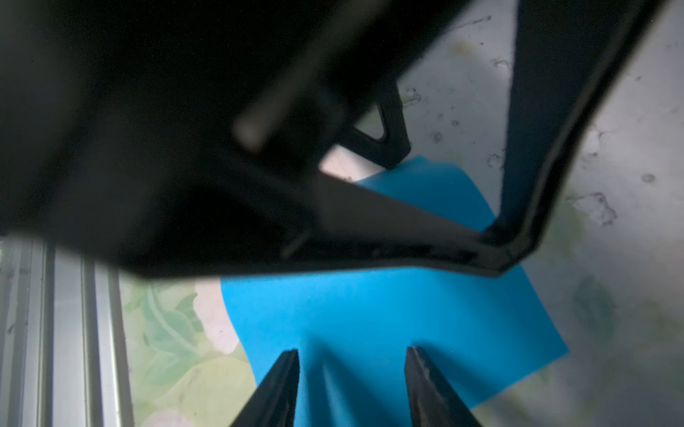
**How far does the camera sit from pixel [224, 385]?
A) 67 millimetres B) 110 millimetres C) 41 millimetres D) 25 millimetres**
B

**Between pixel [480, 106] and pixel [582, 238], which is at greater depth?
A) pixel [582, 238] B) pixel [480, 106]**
B

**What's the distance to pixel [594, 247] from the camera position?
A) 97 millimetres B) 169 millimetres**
A

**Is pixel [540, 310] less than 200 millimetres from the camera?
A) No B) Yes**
B

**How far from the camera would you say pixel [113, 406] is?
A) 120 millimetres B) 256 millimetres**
A

